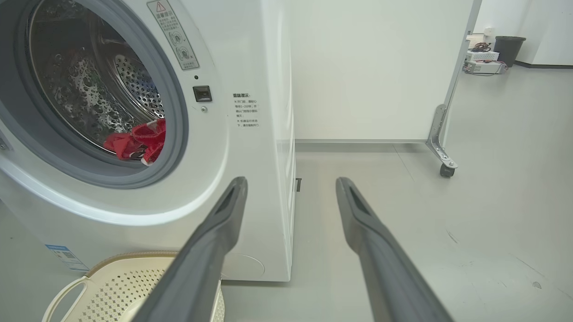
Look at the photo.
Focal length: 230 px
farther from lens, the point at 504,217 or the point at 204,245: the point at 504,217
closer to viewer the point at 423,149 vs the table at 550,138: not in view
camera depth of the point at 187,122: 0.309 m
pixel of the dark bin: 509,49
